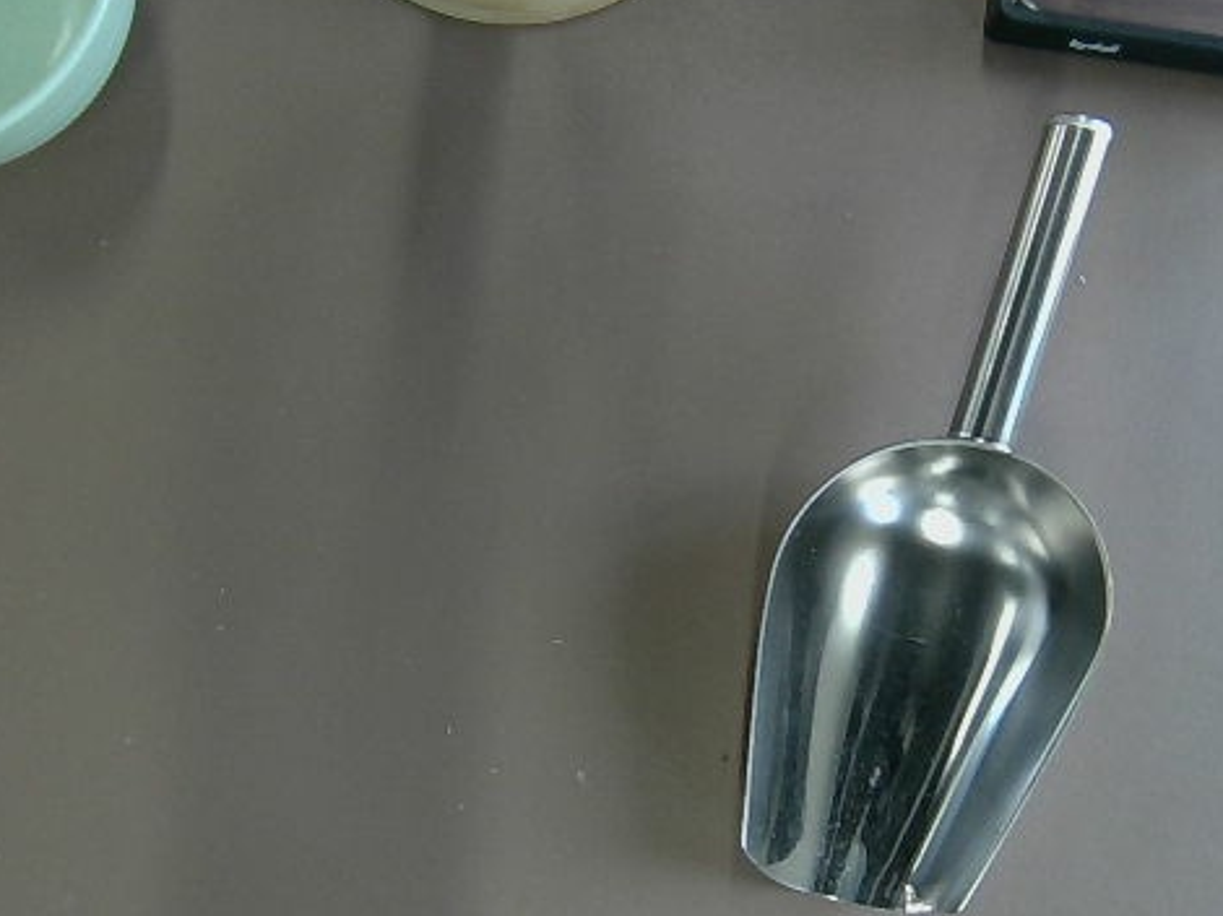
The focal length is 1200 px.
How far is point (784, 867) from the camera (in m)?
0.370
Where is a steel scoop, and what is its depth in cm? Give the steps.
Location: (925, 680)
Endpoints: (859, 460), (1110, 586)
Apparent size = sqrt((1110 - 859)^2 + (586 - 460)^2) = 281 px
Actual size ≈ 8.0 cm
Distance from the camera = focal length * actual size / apparent size = 1200 * 8.0 / 281 = 34.2 cm
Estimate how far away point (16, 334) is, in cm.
37.7
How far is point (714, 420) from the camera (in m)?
0.383
